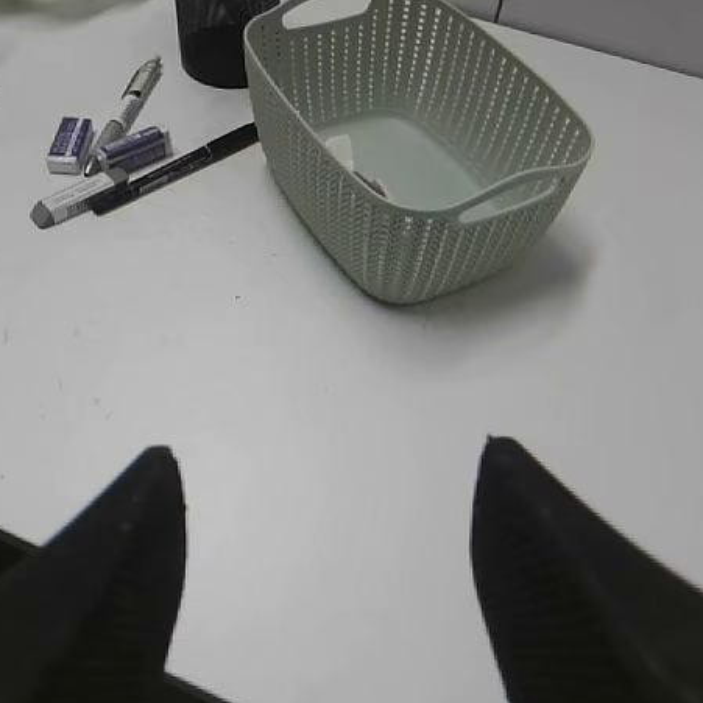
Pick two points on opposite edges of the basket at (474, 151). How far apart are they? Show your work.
True span: about 17.2 cm
Opposite edges: (304, 222), (489, 36)
Apparent span = sqrt((489 - 304)^2 + (222 - 36)^2) = 262 px
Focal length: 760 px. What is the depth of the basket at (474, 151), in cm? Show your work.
Distance from the camera = focal length * true span / apparent span = 760 * 17.2 / 262 = 49.9 cm
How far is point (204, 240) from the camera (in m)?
0.482
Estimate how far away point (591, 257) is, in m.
0.496
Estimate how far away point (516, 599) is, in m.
0.100
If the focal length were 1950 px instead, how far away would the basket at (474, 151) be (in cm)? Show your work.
Distance from the camera = focal length * true span / apparent span = 1950 * 17.2 / 262 = 128.0 cm
